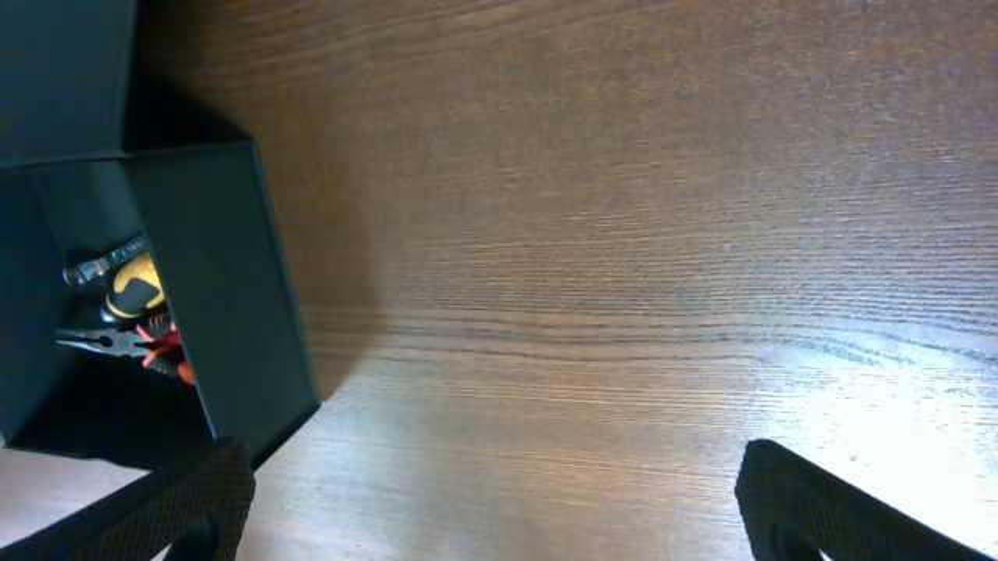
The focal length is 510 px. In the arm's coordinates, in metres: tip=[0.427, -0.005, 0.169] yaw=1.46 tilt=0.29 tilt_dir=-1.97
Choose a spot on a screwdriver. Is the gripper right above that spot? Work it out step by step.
Screwdriver: pixel (136, 296)
Spot straight below the gripper: (592, 232)
Offset right in the image: about -0.284 m
Offset up in the image: about -0.057 m
Image right, in the arm's axes = (cos(yaw), sin(yaw)) = (cos(1.46), sin(1.46)) = (0.111, 0.994)
Image up, in the arm's axes = (-sin(yaw), cos(yaw)) = (-0.994, 0.111)
Move = offset right * image right + offset up * image up = -0.284 * (0.111, 0.994) + (-0.057) * (-0.994, 0.111) = (0.025, -0.289) m
Target = tip + move = (0.427, -0.005) + (0.025, -0.289) = (0.452, -0.294) m
Length of the move = sqrt(0.025^2 + (-0.289)^2) = 0.290 m
Lined up (within 0.02 m)? 0.290 >= 0.02, so no
